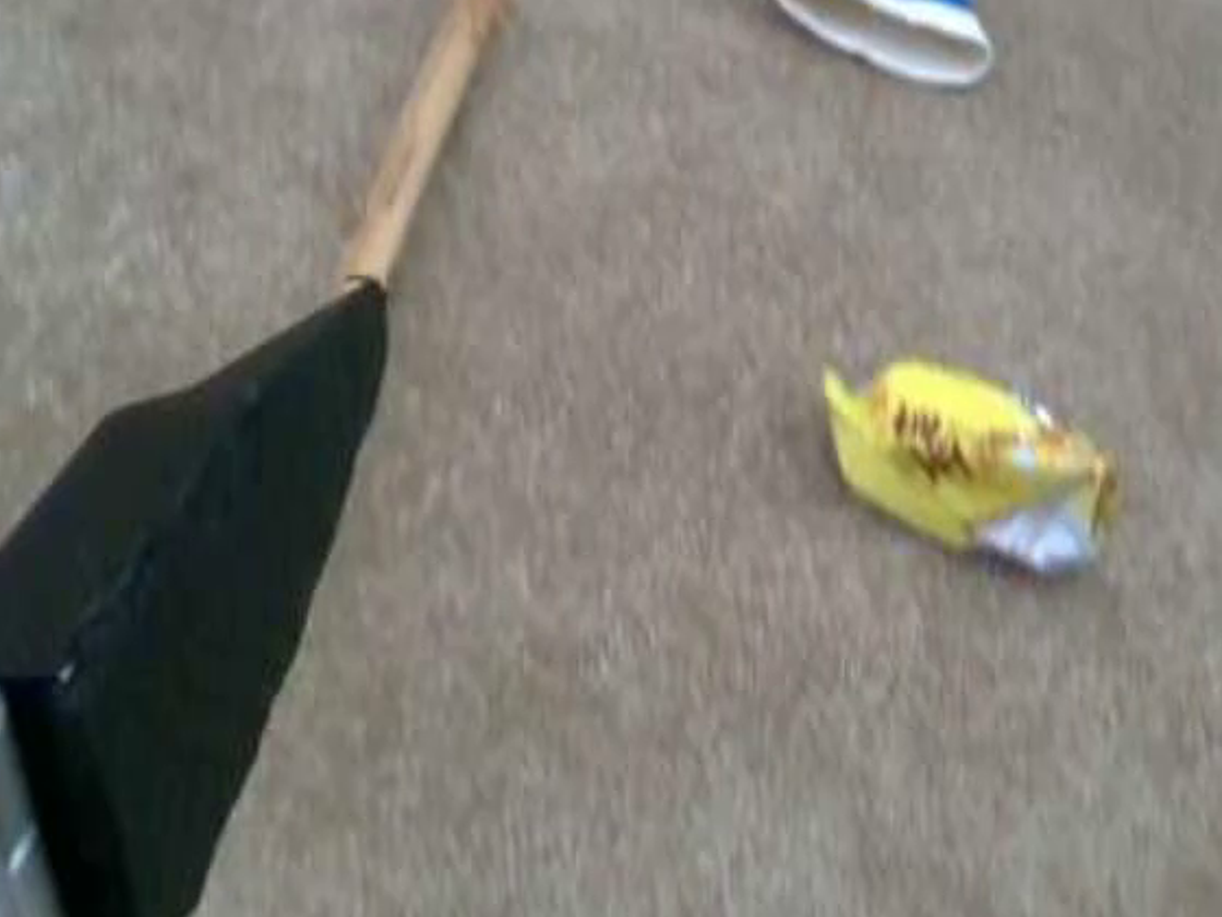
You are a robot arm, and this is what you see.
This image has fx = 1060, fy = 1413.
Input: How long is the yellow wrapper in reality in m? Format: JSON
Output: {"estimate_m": 0.100}
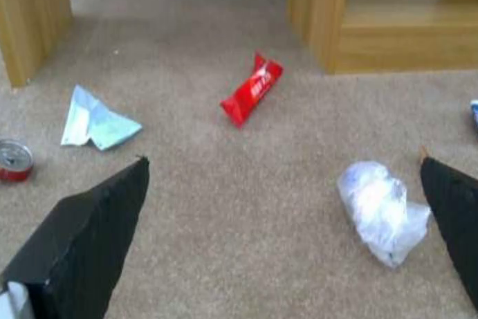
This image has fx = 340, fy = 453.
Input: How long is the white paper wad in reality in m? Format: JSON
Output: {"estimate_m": 0.127}
